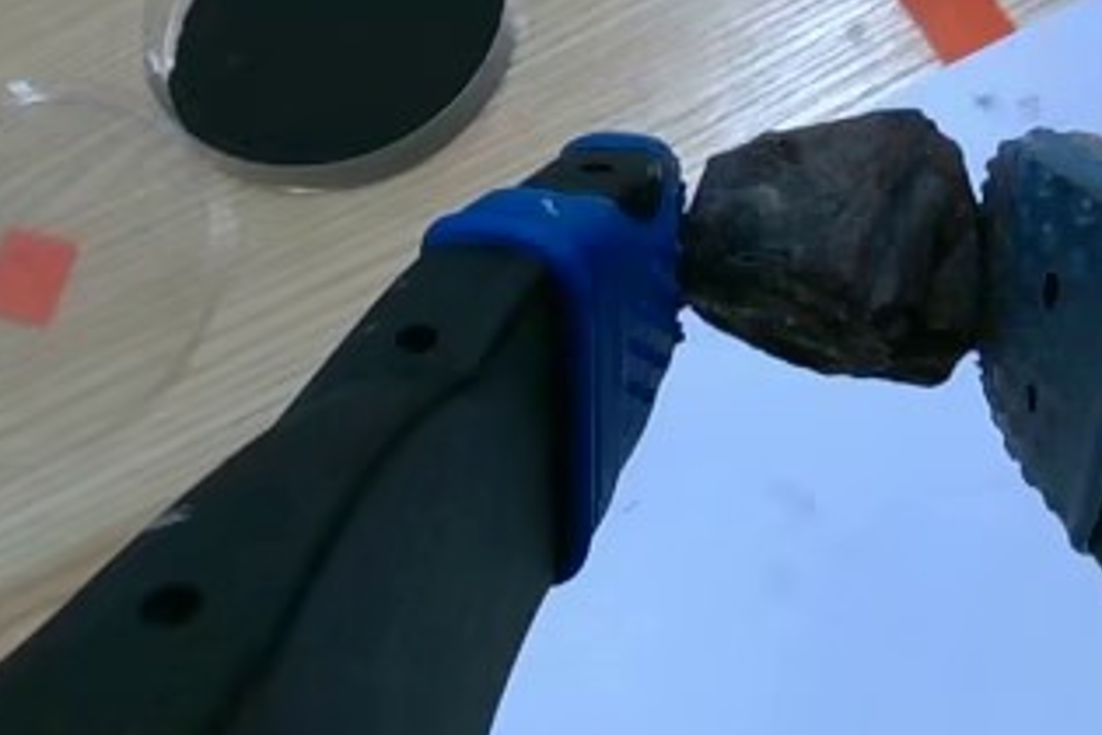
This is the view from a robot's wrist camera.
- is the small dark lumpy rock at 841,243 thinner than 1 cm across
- no
